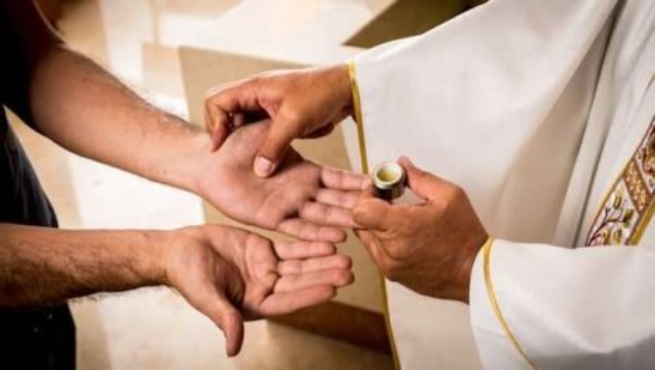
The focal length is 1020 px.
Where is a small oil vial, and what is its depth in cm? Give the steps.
Location: (388, 180)
Endpoints: (387, 162), (391, 200)
Span in the image = √((391 - 387)² + (200 - 162)²) = 38 px
Actual span ≈ 3.8 cm
Depth = focal length × actual span / span in the image = 1020 × 3.8 / 38 = 102.0 cm
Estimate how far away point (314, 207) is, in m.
1.142
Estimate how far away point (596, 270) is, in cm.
93.6
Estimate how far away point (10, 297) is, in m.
0.995
